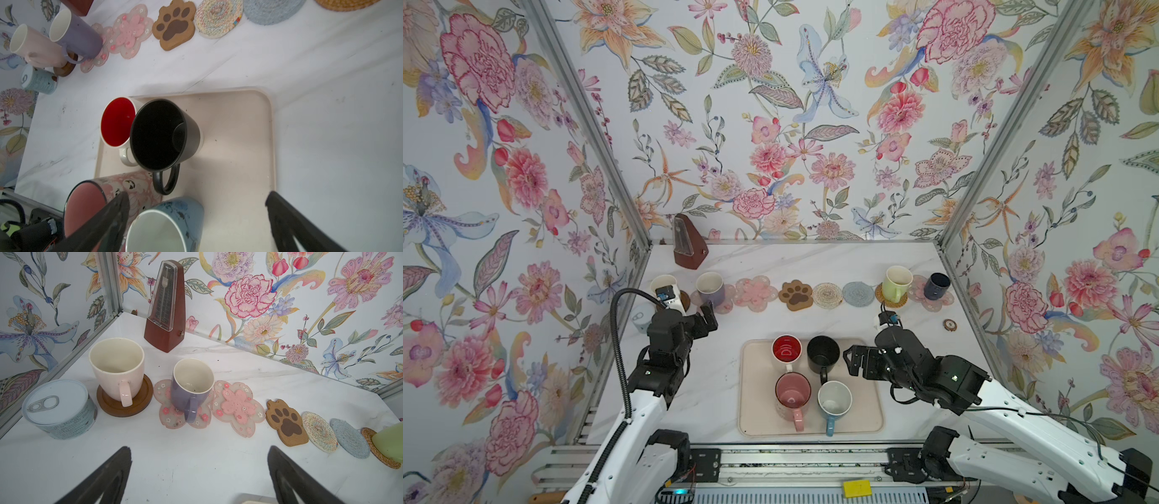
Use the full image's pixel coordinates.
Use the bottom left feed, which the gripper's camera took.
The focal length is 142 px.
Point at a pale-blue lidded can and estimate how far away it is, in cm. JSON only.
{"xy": [58, 409], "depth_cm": 21.0}
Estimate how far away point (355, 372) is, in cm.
62.3
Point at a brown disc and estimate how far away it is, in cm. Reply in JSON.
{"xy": [104, 405], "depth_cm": 27.8}
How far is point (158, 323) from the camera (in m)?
0.390
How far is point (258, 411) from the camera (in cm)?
38.3
